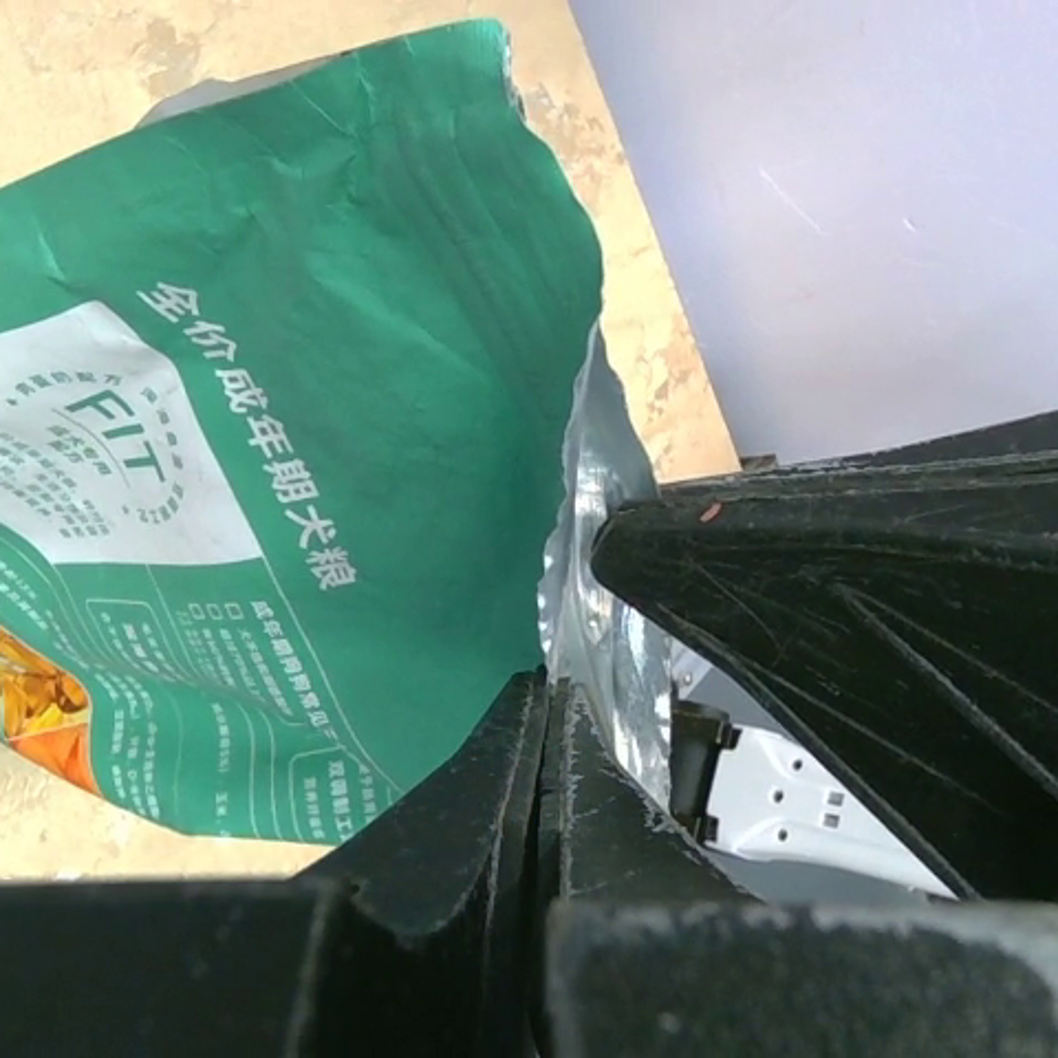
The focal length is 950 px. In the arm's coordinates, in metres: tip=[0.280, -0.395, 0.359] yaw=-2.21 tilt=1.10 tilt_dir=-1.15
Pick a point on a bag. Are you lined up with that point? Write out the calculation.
Bag: pixel (162, 627)
Where the gripper would land, going straight down: (363, 667)
Error right in the image ≈ -0.018 m
Error up in the image ≈ 0.006 m
Image right, in the arm's axes = (cos(yaw), sin(yaw)) = (cos(-2.21), sin(-2.21)) = (-0.597, -0.803)
Image up, in the arm's axes = (-sin(yaw), cos(yaw)) = (0.803, -0.597)
Move = error right * image right + error up * image up = -0.018 * (-0.597, -0.803) + 0.006 * (0.803, -0.597) = (0.016, 0.011) m
New position = tip + move = (0.280, -0.395) + (0.016, 0.011) = (0.296, -0.384) m
Distance to move = sqrt(0.016^2 + 0.011^2) = 0.019 m
Lined up (within 0.02 m)? 0.019 < 0.02, so yes
